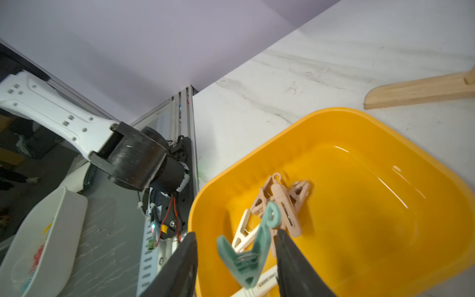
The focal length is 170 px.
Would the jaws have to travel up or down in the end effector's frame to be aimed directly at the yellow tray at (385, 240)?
Move down.
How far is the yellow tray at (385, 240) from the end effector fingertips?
The fingertips are 17.2 cm from the yellow tray.
